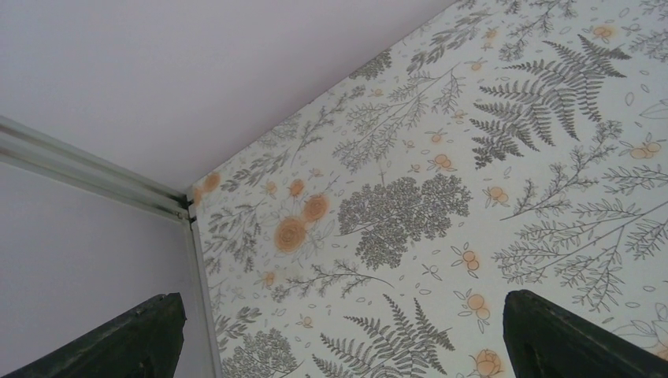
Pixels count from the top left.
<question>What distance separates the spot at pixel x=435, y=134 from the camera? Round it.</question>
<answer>Roughly 0.34 metres</answer>
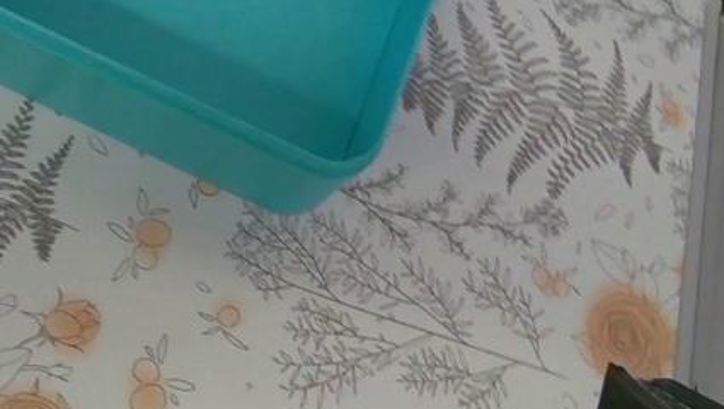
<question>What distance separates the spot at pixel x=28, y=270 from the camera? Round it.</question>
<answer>Roughly 0.25 metres</answer>
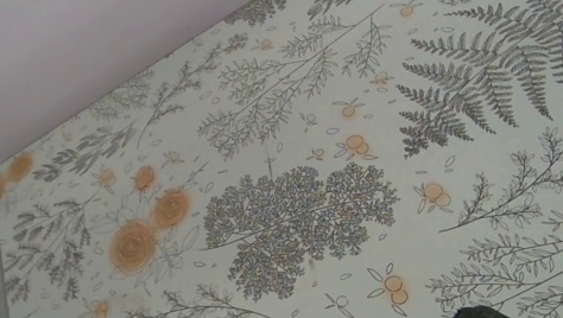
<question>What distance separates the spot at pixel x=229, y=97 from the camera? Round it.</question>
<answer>Roughly 0.40 metres</answer>
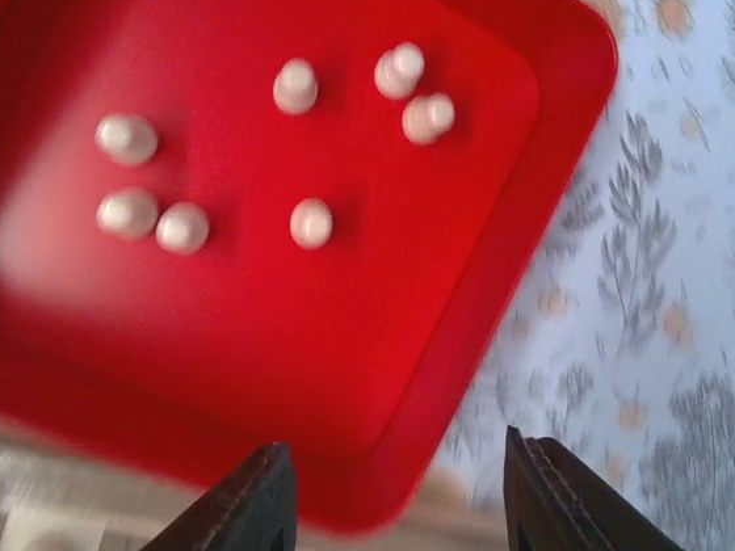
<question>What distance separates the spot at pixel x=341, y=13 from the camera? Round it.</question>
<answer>Roughly 0.21 metres</answer>
